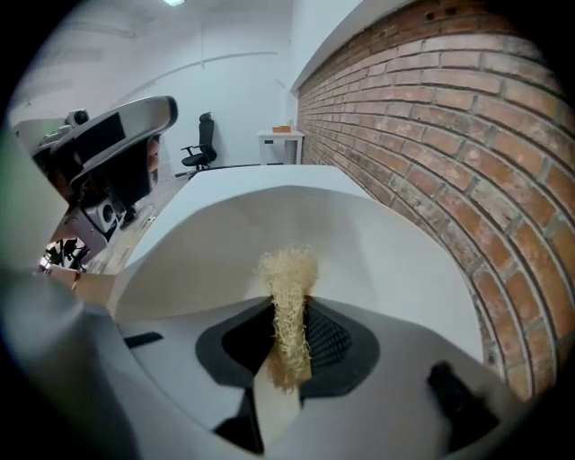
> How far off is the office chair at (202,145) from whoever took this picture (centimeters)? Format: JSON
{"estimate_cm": 185.8}
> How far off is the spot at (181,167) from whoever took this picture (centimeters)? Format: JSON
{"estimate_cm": 233.9}
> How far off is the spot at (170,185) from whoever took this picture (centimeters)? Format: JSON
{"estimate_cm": 210.4}
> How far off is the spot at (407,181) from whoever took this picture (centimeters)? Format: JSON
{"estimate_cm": 32.4}
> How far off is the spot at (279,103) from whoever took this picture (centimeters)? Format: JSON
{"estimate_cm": 184.9}
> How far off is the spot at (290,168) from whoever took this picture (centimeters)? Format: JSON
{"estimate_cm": 53.0}
